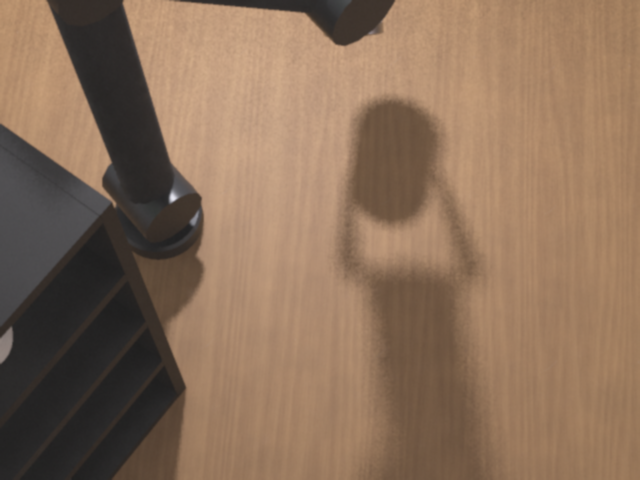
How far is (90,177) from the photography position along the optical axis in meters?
1.70

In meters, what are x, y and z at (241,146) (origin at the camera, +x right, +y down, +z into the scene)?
(-0.109, -0.130, 1.715)

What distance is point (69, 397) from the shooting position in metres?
1.28

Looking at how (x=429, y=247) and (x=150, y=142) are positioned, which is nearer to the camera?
(x=150, y=142)

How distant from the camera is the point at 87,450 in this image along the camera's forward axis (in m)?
1.39

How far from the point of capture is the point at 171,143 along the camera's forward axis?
1.72 metres

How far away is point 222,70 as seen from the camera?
176.4 centimetres

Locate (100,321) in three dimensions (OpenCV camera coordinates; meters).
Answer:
(-0.233, 0.087, 1.309)

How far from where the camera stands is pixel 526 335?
1598mm

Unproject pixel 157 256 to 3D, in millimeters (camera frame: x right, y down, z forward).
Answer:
(-216, 22, 1633)

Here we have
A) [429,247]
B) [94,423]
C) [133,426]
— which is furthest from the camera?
[429,247]

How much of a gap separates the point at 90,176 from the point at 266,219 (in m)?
0.25

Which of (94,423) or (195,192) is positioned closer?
(94,423)

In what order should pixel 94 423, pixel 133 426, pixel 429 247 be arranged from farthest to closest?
pixel 429 247, pixel 133 426, pixel 94 423

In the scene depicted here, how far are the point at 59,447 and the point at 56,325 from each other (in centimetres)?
28.1

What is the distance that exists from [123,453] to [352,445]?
28.5 centimetres

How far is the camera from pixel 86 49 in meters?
1.21

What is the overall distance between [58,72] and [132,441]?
562 millimetres

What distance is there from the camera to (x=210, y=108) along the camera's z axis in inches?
68.48

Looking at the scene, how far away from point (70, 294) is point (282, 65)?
0.69 metres

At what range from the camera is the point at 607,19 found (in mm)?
1788

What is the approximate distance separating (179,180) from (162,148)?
0.349 ft
